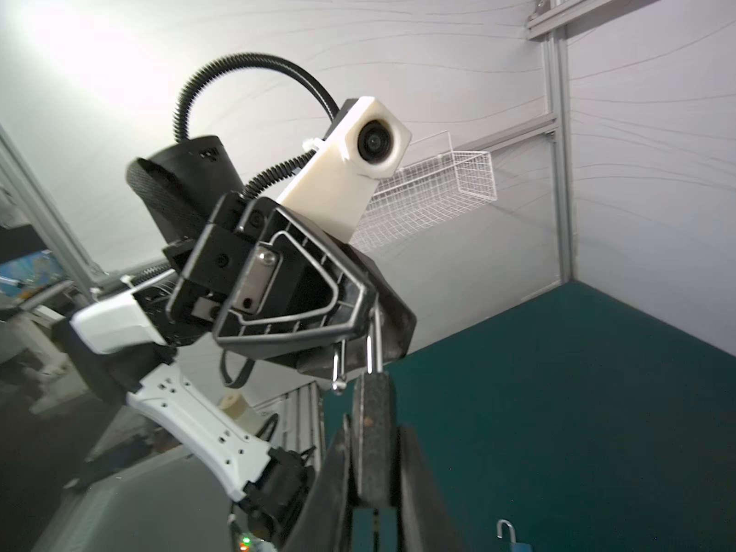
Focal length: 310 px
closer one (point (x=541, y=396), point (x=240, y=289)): Point (x=240, y=289)
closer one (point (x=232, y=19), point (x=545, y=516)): Point (x=545, y=516)
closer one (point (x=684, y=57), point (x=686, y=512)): Point (x=686, y=512)
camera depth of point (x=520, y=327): 73.2 centimeters
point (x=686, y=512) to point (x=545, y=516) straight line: 15.9 centimeters
